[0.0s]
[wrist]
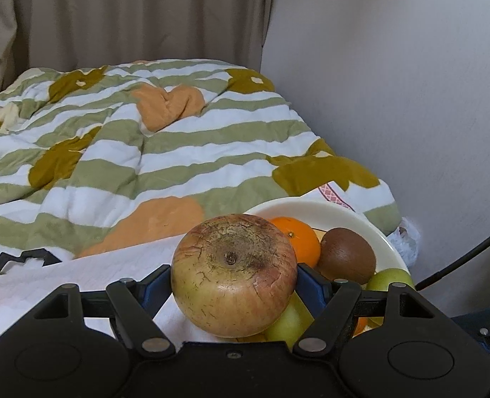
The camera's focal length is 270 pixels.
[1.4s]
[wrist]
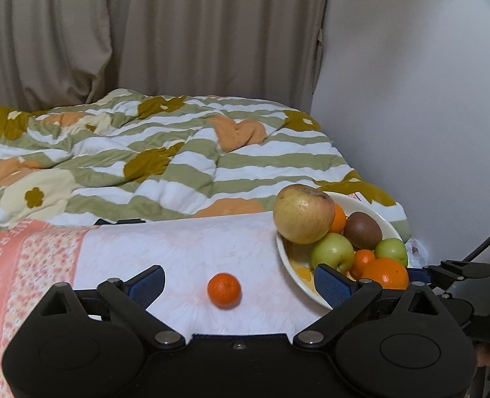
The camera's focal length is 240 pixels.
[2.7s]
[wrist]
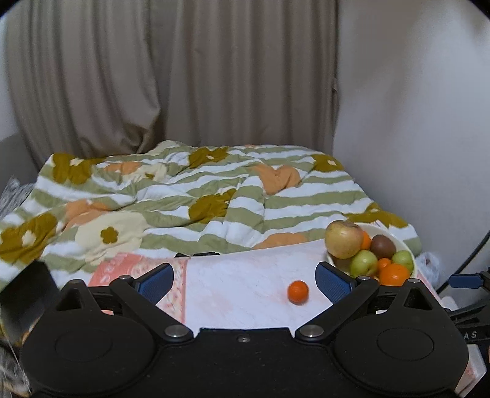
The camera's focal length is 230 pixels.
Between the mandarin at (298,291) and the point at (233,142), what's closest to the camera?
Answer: the mandarin at (298,291)
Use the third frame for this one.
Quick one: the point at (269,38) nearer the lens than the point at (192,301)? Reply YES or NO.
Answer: NO
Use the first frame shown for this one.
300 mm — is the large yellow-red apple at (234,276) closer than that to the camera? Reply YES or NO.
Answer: YES
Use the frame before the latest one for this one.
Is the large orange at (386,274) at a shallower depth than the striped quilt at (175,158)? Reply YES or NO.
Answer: YES
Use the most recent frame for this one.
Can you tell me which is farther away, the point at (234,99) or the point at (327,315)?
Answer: the point at (234,99)
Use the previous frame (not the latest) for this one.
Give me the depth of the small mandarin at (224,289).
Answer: about 235 mm
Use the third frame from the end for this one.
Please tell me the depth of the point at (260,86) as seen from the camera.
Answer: about 911 mm
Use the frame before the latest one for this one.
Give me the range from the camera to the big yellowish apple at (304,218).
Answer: about 251 mm
